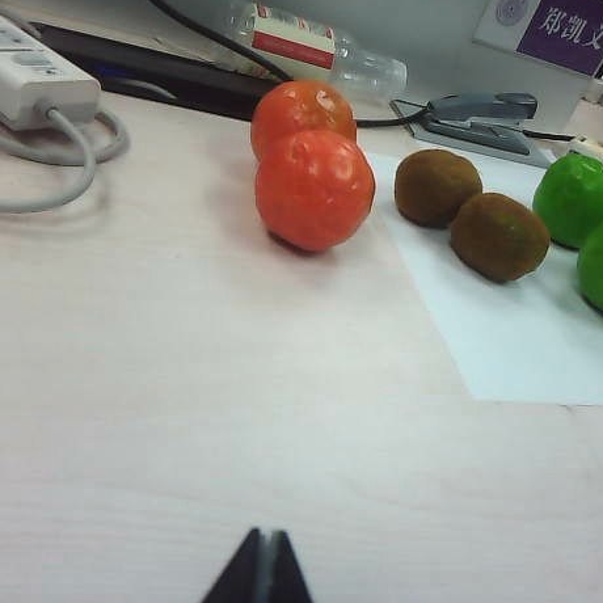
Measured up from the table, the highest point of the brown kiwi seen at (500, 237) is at 4.9cm.
